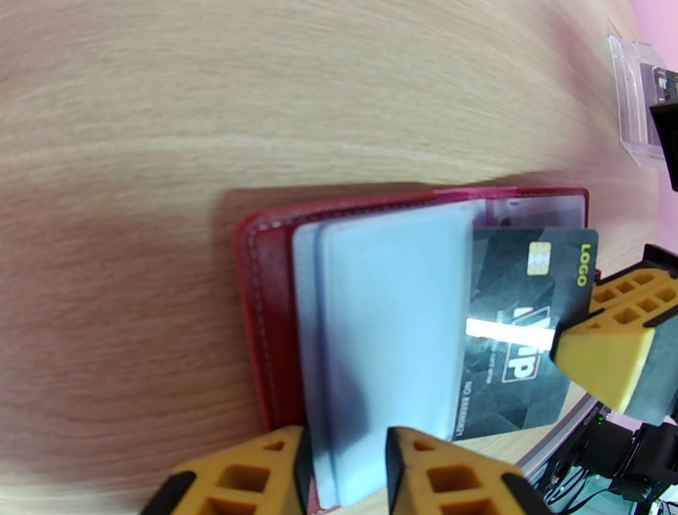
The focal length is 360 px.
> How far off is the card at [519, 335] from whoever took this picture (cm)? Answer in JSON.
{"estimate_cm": 11.2}
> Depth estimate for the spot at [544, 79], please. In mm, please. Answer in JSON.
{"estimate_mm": 129}
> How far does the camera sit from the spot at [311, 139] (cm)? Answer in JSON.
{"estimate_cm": 8.0}
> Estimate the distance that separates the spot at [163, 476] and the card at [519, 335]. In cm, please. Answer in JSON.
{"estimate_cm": 12.3}
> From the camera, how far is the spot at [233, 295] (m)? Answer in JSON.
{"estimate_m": 0.078}
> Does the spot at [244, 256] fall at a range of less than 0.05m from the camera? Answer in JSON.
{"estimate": false}
